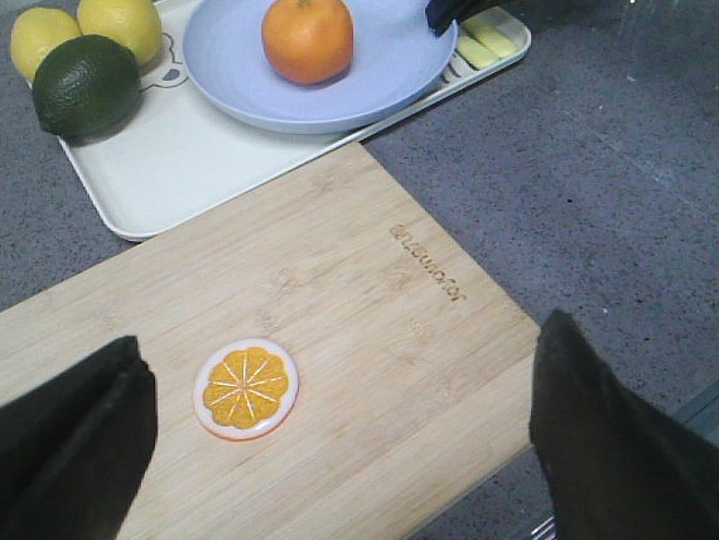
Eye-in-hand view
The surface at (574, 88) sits 49.4 centimetres from the camera.
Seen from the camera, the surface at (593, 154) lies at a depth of 45.1 centimetres.
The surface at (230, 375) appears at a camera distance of 34.0 centimetres.
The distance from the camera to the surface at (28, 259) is 41.8 centimetres.
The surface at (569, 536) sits 9.9 centimetres from the camera.
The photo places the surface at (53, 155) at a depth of 47.6 centimetres.
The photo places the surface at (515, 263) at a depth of 39.9 centimetres.
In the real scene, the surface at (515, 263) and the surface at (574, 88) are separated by 18.4 centimetres, point to point.
